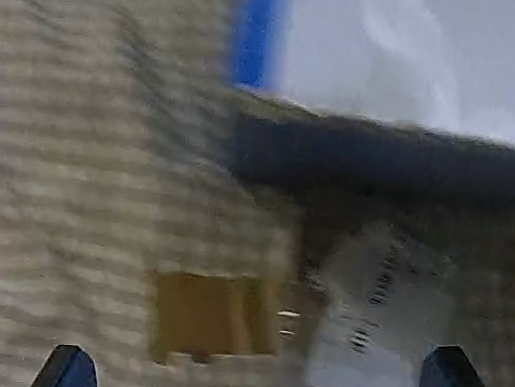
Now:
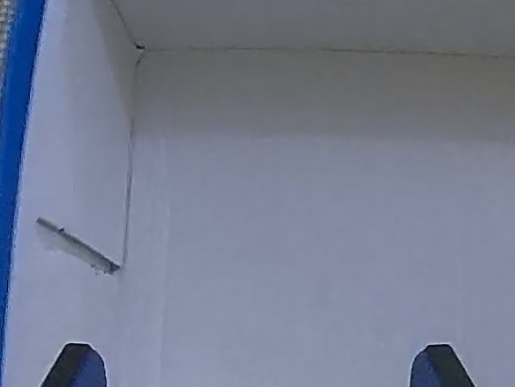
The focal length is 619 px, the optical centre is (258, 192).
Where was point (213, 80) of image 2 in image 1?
out of view
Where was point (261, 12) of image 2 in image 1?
out of view
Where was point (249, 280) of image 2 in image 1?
out of view
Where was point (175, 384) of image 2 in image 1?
[356, 5]
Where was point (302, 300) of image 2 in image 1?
out of view
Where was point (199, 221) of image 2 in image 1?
out of view
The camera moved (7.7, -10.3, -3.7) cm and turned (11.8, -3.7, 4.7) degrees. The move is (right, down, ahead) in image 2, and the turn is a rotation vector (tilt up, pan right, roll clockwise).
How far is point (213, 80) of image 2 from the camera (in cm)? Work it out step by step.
Match in image 1: out of view, so can't triangulate
Depth ≈ 28.2 cm
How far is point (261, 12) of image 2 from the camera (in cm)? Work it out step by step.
Match in image 1: out of view, so can't triangulate
Depth ≈ 25.4 cm
